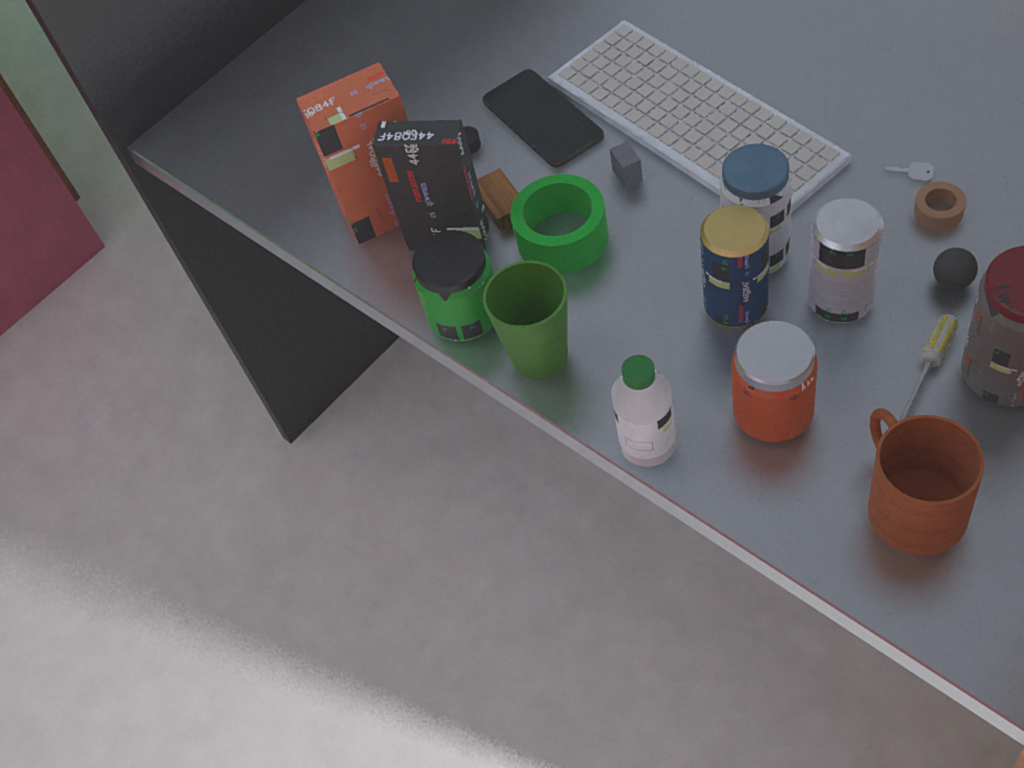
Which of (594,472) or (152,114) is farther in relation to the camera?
(594,472)

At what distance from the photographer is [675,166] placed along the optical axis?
143.5 cm

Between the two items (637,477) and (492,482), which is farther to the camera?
(492,482)

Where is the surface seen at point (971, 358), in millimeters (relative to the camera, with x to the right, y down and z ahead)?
(431, -24, 1184)

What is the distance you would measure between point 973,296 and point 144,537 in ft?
4.666

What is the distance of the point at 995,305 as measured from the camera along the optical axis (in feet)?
3.626

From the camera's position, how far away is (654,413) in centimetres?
115.3

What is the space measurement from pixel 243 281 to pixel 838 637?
1023 millimetres

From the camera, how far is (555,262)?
136.1 centimetres

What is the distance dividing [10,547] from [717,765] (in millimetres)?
1236

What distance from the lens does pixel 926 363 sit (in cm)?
122.7

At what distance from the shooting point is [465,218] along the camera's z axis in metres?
1.370

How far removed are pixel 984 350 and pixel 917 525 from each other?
0.606 ft

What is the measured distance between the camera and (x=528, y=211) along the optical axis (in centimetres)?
139.4

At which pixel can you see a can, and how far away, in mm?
(844, 259), 1196 mm

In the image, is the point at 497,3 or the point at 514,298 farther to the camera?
the point at 497,3

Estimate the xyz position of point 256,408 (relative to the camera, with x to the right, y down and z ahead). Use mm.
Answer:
(-453, 43, 2241)

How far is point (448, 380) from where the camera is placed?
7.247 feet

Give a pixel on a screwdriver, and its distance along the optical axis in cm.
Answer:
[933,354], 122.3 cm
